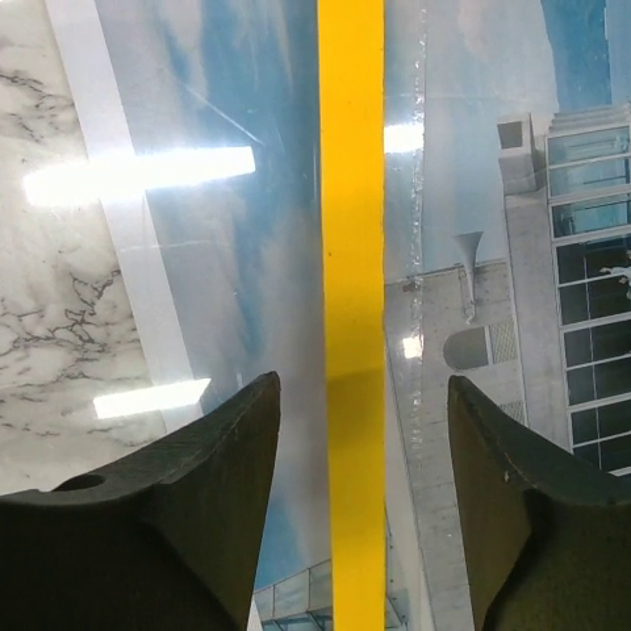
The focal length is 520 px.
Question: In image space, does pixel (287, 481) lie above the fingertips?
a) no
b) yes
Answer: a)

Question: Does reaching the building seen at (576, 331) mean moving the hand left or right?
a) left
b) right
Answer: b)

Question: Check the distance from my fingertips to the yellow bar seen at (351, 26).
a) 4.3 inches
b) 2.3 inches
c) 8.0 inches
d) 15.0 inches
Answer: a)

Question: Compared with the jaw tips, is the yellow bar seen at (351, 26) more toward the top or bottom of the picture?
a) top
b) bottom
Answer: a)

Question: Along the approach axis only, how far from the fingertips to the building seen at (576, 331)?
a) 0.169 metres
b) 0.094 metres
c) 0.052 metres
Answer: c)

